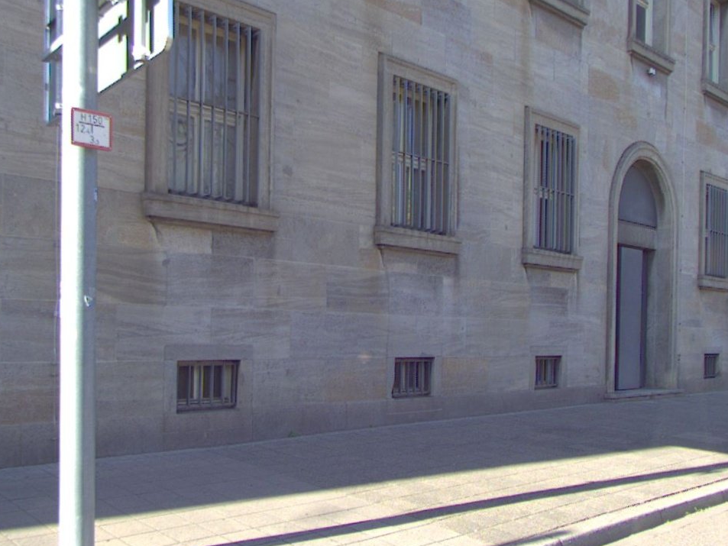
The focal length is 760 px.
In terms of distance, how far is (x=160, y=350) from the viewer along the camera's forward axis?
759 cm

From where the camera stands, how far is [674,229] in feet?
53.0

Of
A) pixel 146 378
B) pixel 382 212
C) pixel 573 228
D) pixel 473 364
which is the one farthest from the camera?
pixel 573 228

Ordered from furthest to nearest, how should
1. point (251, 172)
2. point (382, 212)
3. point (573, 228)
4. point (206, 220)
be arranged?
point (573, 228) → point (382, 212) → point (251, 172) → point (206, 220)

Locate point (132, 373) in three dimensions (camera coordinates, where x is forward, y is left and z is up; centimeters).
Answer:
(735, 231, -96)

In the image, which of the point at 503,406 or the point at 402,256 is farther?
the point at 503,406

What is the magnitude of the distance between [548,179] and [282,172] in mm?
6330

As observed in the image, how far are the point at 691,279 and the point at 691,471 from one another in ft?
31.4

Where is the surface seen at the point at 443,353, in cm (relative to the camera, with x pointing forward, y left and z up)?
(1078, -110, -110)

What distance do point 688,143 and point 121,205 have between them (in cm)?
1311

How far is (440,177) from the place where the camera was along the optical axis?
36.1 feet

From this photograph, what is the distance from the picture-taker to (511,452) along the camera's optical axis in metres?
8.25

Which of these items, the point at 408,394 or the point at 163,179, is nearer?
the point at 163,179

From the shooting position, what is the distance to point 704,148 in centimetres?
1712

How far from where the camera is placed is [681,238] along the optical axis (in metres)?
16.2

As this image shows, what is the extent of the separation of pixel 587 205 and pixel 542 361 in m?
2.81

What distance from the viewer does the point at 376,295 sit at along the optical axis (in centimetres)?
987

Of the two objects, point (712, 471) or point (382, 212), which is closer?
point (712, 471)

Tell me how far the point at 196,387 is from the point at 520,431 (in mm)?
4245

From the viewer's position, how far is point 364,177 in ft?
32.2

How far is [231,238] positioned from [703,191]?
1249 centimetres

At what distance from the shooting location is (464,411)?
11050 millimetres

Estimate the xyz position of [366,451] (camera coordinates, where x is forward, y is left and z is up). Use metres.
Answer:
(7.87, -0.02, -1.80)
